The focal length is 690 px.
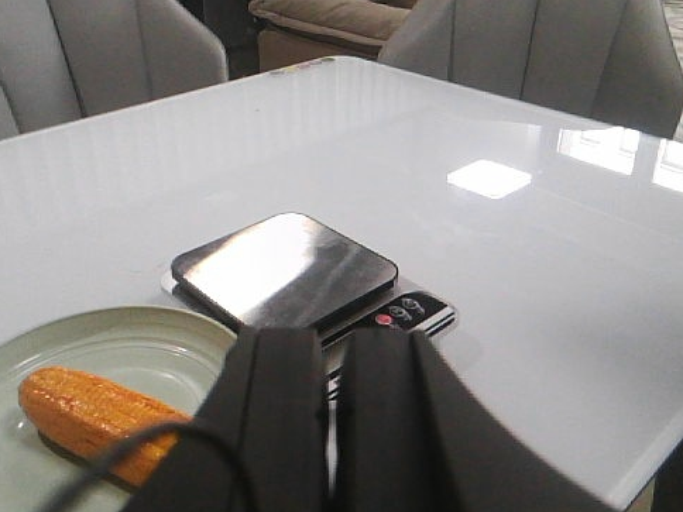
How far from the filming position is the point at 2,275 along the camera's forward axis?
60.1 cm

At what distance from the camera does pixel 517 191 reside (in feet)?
2.433

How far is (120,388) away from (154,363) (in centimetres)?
7.6

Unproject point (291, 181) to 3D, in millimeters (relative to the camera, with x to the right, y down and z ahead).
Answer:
(-56, -83, 763)

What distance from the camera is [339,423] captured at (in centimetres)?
9.4

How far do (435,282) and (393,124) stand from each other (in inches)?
14.76

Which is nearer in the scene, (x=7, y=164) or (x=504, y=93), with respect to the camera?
(x=7, y=164)

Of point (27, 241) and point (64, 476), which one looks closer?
point (64, 476)

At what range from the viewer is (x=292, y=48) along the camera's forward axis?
1.940 metres

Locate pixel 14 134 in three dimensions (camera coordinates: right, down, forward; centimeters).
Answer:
(-53.3, -19.8, 112.1)

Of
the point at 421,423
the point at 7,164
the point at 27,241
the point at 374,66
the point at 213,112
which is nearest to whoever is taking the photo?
the point at 421,423

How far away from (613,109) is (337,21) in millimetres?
899

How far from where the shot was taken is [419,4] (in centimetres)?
117.8

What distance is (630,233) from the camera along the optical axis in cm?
66.3

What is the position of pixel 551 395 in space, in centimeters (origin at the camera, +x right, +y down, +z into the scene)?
(14.1, 9.4, 47.7)

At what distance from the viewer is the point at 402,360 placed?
0.104 meters

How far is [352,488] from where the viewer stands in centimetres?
8.1

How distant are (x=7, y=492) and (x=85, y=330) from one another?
133mm

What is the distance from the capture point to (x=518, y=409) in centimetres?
46.5

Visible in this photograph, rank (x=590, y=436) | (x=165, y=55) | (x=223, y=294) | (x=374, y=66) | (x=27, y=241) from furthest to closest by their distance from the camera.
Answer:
1. (x=165, y=55)
2. (x=374, y=66)
3. (x=27, y=241)
4. (x=223, y=294)
5. (x=590, y=436)

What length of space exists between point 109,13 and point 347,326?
3.077 feet

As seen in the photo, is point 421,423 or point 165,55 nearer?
point 421,423
